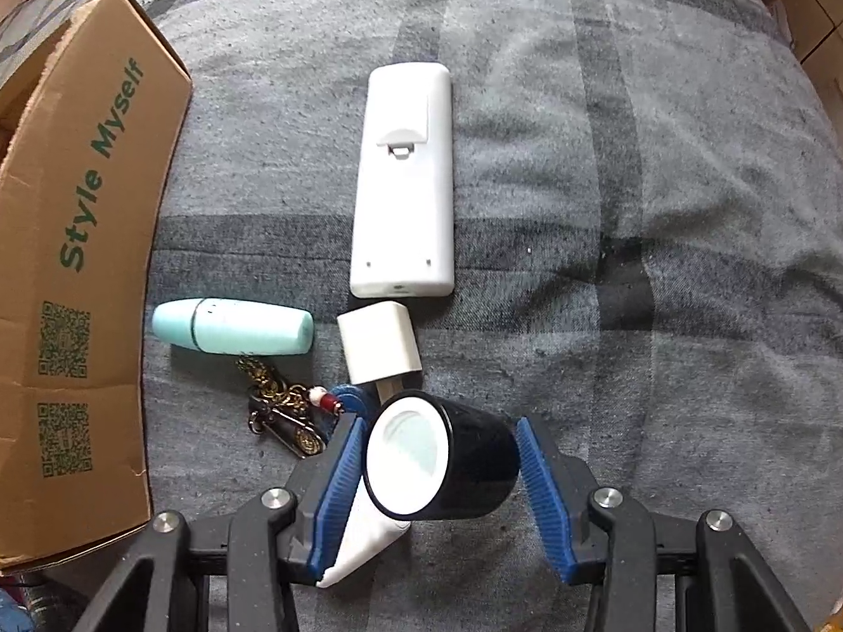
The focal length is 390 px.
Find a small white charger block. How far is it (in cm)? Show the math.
Location: (378, 349)
Endpoints: (370, 306), (387, 378)
Size in the image = sqrt((387 - 370)**2 + (378 - 306)**2) = 74 px
True size ~ 3.0 cm
Distance = focal length * true size / size in the image = 390 * 3.0 / 74 = 15.8 cm
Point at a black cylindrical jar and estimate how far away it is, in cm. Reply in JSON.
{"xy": [450, 463], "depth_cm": 9.3}
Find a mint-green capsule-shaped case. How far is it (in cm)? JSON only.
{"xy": [232, 327], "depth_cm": 15.7}
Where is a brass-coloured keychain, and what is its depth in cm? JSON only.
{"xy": [286, 419], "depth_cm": 16.4}
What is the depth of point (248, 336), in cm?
15.8
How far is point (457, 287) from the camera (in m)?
0.171
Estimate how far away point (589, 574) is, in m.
0.060
